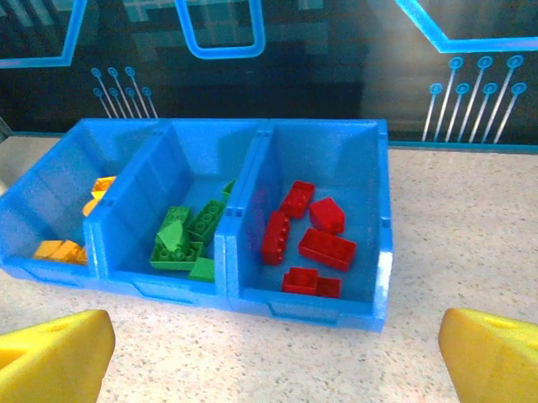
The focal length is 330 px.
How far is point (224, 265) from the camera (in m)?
0.321
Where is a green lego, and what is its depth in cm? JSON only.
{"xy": [203, 227], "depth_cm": 44.5}
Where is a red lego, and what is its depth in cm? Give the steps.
Pixel: (331, 251)
Edges: (300, 240), (352, 258)
Size in the image = sqrt((352 - 300)**2 + (258 - 240)**2) = 55 px
Real size ~ 6.4 cm
Distance = focal length * real size / size in the image = 330 * 6.4 / 55 = 38.4 cm
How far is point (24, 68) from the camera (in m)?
0.642
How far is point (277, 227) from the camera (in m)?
0.414
